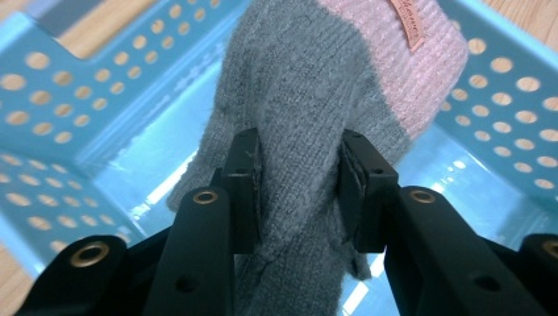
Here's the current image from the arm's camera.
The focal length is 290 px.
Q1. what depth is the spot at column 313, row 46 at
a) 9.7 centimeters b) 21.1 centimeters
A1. a

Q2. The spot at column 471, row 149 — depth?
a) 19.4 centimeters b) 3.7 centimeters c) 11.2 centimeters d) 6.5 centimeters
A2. a

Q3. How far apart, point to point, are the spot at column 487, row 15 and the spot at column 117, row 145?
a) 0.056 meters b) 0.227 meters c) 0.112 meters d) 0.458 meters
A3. b

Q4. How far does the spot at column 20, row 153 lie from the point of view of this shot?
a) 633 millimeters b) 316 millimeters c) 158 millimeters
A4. c

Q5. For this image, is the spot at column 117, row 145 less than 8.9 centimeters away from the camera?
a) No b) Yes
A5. a

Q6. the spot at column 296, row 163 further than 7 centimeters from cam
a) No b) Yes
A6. b

